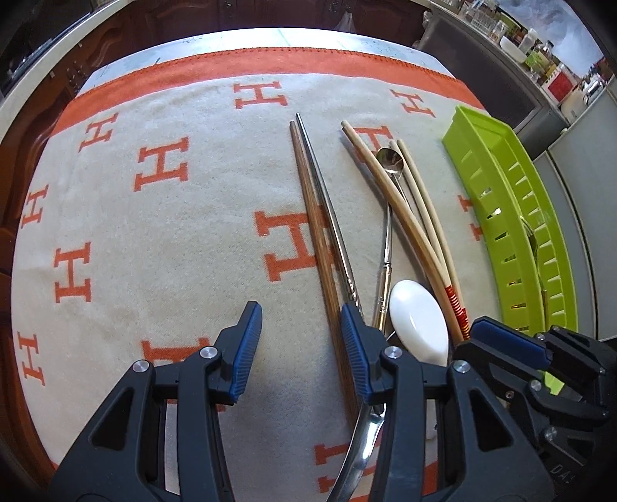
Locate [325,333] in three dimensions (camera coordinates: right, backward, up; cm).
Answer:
(1.3, -12.6, -5.1)

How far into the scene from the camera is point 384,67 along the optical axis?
0.240 metres

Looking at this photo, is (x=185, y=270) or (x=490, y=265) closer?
(x=185, y=270)

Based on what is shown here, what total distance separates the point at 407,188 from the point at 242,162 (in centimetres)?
12.6

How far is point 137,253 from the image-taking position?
0.125 meters

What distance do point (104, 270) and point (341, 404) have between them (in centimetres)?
17.2

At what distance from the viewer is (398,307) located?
12.7 centimetres

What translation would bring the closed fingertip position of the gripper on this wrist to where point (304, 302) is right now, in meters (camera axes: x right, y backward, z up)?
(0.001, 0.000, 0.001)

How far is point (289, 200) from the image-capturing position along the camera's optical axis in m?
0.151

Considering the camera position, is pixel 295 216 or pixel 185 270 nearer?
pixel 185 270

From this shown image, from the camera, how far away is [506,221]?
138 mm

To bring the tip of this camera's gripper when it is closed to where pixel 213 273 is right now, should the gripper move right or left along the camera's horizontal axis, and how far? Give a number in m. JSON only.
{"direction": "left", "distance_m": 0.051}

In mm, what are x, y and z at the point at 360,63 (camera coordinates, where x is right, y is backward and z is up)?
(74, -233, 228)

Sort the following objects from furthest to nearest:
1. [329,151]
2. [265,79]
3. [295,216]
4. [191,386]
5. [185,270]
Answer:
[265,79]
[329,151]
[295,216]
[185,270]
[191,386]

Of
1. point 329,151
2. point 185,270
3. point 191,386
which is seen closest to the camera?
point 191,386

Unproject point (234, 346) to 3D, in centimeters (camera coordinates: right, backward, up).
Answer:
(-2.5, -8.0, -3.9)

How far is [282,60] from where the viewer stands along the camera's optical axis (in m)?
0.212

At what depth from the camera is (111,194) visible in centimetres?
13.5

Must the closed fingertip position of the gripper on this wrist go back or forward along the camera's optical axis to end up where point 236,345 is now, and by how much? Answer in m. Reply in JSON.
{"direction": "back", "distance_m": 0.050}

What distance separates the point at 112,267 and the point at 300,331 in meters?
0.128

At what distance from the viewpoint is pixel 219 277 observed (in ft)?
0.423

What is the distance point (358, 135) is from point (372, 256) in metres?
0.094

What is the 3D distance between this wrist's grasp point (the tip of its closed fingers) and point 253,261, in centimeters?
3.7

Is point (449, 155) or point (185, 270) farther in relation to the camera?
point (449, 155)

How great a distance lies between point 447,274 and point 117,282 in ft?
0.726

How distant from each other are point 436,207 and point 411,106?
0.131m

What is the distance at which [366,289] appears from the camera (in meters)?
0.138
